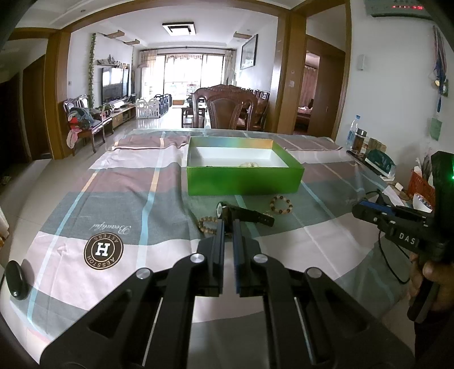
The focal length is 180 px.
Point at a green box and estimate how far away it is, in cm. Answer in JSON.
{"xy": [215, 159], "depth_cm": 54.5}
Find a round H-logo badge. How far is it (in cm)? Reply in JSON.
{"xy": [103, 251], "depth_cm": 21.8}
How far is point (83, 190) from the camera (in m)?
0.340
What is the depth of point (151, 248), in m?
0.247
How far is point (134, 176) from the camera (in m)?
0.425
